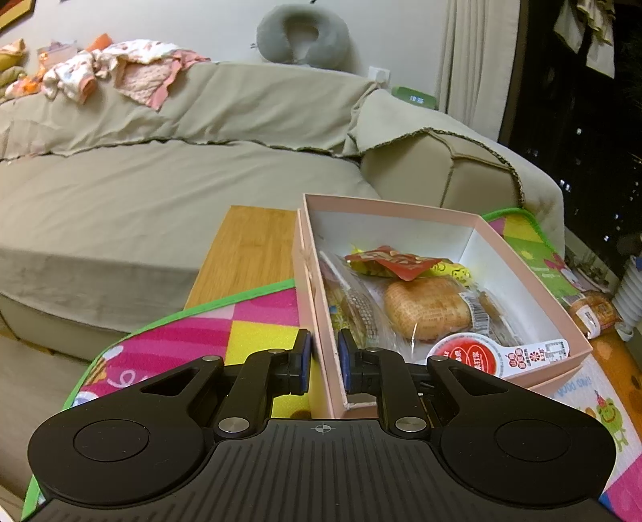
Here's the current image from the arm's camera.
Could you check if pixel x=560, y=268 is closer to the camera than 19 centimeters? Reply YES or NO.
NO
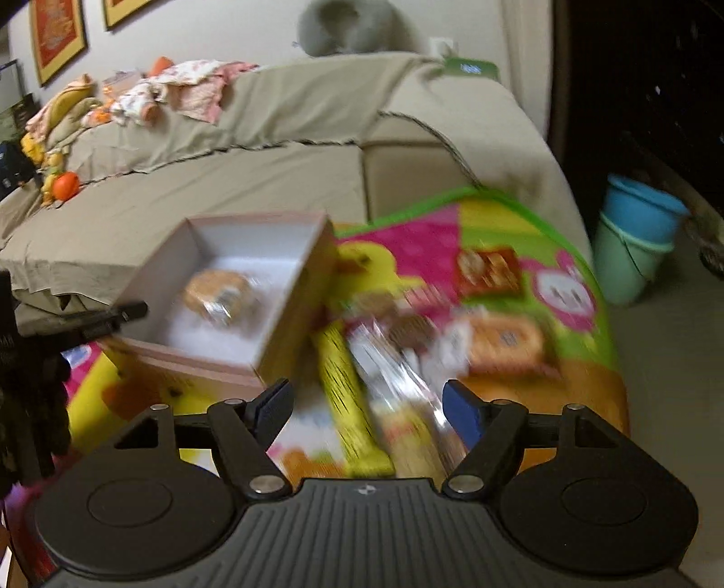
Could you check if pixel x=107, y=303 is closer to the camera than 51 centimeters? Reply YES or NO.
NO
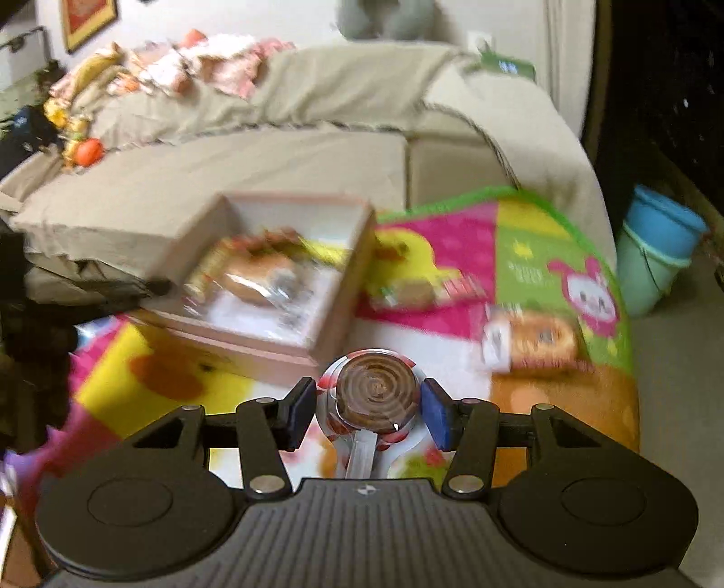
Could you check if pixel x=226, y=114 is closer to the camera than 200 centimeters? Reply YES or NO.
YES
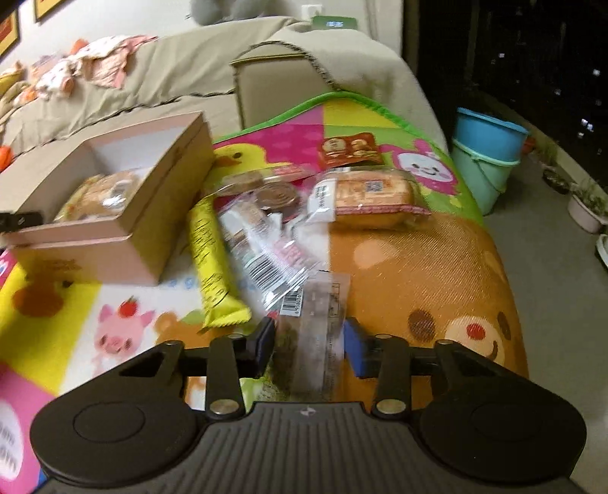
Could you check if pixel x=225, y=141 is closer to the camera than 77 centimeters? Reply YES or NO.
YES
